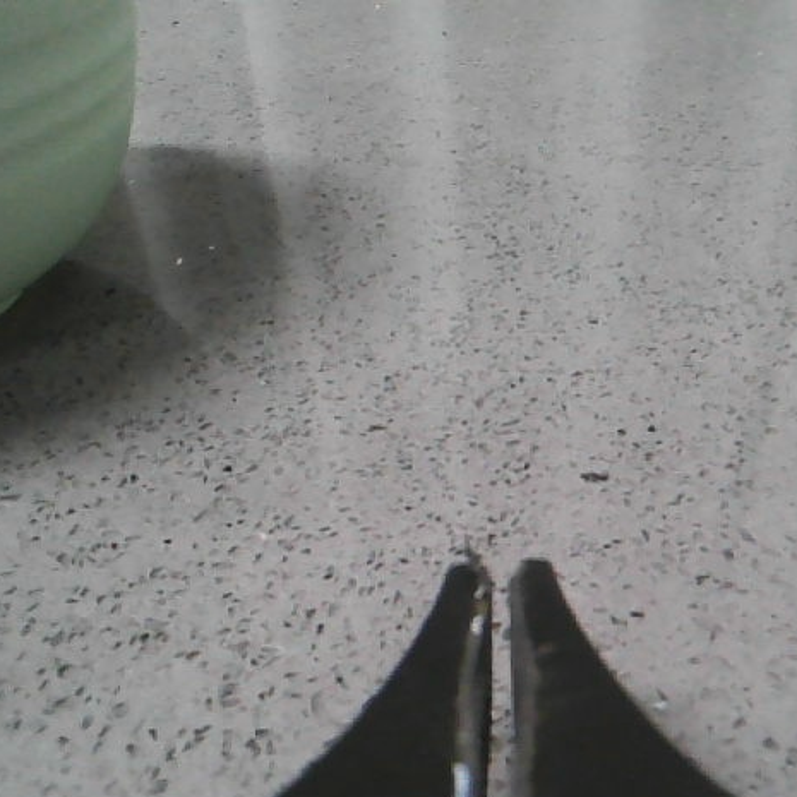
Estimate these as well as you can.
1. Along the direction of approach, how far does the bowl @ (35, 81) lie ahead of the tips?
96mm
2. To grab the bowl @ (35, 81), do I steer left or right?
left
